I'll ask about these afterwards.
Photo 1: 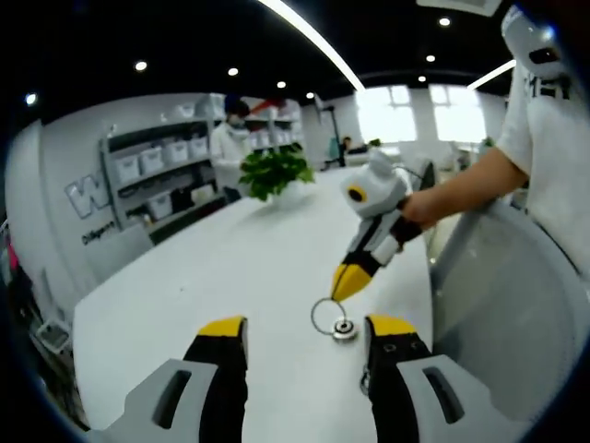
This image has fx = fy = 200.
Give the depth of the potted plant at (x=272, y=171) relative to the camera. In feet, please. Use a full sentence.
The distance from the camera to the potted plant at (x=272, y=171) comes out to 2.8 feet.
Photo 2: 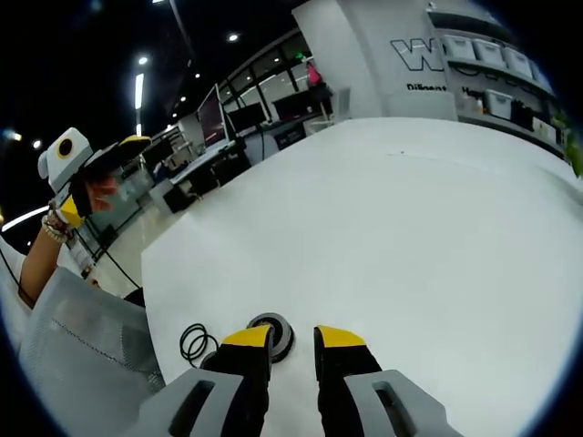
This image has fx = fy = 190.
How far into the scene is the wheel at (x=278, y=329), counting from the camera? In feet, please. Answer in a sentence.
Relative to the camera, the wheel at (x=278, y=329) sits at a depth of 0.5 feet.
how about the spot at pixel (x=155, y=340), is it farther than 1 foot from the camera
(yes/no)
no
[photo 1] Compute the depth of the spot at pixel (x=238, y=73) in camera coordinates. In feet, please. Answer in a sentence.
The z-distance from the camera to the spot at pixel (x=238, y=73) is 8.7 feet.
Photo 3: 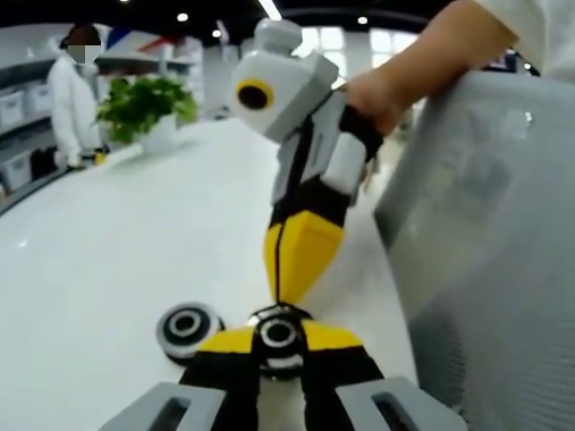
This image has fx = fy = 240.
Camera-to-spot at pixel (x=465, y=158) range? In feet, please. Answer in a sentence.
From the lens, the spot at pixel (x=465, y=158) is about 0.6 feet away.
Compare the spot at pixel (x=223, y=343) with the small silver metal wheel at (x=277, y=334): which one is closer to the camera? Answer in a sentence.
Of the spot at pixel (x=223, y=343) and the small silver metal wheel at (x=277, y=334), the one in front from the camera's view is the spot at pixel (x=223, y=343).
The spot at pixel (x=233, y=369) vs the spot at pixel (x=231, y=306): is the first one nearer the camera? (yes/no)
yes
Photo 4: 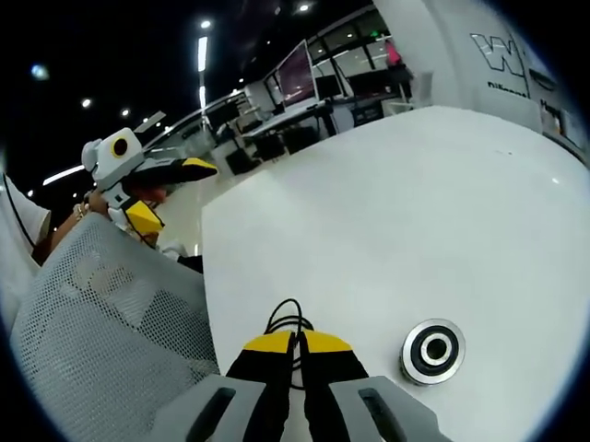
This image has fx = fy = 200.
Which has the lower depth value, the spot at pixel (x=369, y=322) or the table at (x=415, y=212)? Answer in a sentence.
Between the spot at pixel (x=369, y=322) and the table at (x=415, y=212), the one more in the foreground is the spot at pixel (x=369, y=322).
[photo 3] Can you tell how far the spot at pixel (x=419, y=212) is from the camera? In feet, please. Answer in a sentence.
From where the picture was taken, the spot at pixel (x=419, y=212) is about 0.7 feet away.
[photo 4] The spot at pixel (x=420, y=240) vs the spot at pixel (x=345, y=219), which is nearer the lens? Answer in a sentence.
Between the spot at pixel (x=420, y=240) and the spot at pixel (x=345, y=219), the one more in the foreground is the spot at pixel (x=420, y=240).
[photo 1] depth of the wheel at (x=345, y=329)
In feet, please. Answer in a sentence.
In camera coordinates, the wheel at (x=345, y=329) has a depth of 0.8 feet.
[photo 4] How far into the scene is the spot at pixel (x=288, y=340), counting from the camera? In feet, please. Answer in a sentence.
The scene depth at the spot at pixel (x=288, y=340) is 0.3 feet.
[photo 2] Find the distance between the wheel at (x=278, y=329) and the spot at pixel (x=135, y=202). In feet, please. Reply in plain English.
Straight-line distance, the wheel at (x=278, y=329) to the spot at pixel (x=135, y=202): 18.1 feet.
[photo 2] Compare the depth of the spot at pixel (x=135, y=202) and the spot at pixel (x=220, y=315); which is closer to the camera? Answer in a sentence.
When the spot at pixel (x=135, y=202) and the spot at pixel (x=220, y=315) are compared by distance to the camera, the closer is the spot at pixel (x=220, y=315).
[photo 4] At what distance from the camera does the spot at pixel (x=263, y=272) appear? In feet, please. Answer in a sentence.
From the lens, the spot at pixel (x=263, y=272) is about 0.7 feet away.
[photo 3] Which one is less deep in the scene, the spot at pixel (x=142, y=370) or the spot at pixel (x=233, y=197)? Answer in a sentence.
Looking at the spot at pixel (x=142, y=370) and the spot at pixel (x=233, y=197), the camera sits closer to the spot at pixel (x=142, y=370).
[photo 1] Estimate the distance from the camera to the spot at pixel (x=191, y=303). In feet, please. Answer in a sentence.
The picture puts the spot at pixel (x=191, y=303) at a depth of 1.3 feet.
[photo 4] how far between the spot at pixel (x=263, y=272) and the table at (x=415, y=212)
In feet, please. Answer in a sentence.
The distance of the spot at pixel (x=263, y=272) from the table at (x=415, y=212) is about 0.6 feet.
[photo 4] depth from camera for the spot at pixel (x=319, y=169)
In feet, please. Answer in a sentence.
From the lens, the spot at pixel (x=319, y=169) is about 1.2 feet away.
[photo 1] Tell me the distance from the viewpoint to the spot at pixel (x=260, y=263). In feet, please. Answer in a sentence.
The distance from the camera to the spot at pixel (x=260, y=263) is 1.7 feet.
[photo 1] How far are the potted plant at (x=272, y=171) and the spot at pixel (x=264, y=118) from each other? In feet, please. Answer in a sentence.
The actual distance between the potted plant at (x=272, y=171) and the spot at pixel (x=264, y=118) is close to 9.2 feet.
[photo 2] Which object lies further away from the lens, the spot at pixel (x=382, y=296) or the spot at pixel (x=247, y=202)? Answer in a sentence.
Comparing the spot at pixel (x=247, y=202) and the spot at pixel (x=382, y=296), the more distant object is the spot at pixel (x=247, y=202).
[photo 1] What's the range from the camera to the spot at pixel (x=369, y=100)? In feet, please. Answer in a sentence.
The z-distance from the camera to the spot at pixel (x=369, y=100) is 13.1 feet.
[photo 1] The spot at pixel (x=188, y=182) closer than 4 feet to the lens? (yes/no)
no
